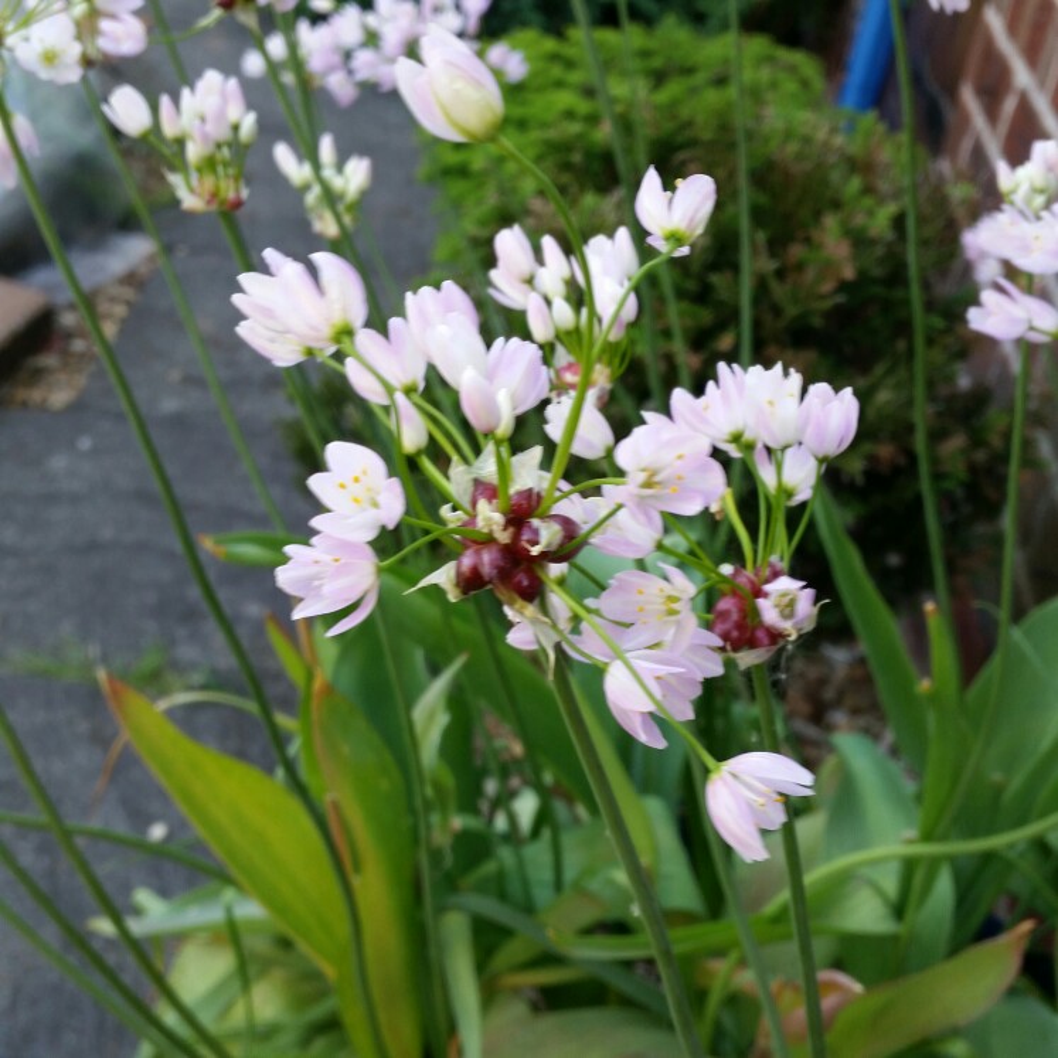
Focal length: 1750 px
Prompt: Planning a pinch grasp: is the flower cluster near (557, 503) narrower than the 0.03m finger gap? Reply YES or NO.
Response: NO

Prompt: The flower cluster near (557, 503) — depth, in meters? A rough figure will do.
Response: About 0.19m

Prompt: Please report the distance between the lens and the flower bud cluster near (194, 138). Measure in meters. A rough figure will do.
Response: About 0.28m

